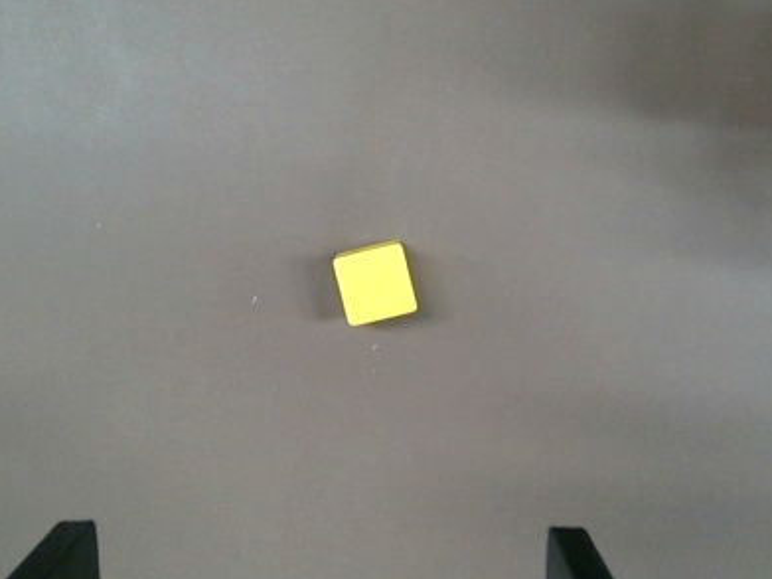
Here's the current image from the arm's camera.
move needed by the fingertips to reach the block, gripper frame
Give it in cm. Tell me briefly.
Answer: 1.2 cm to the right, 0.5 cm up and 37.8 cm forward in the gripper frame.
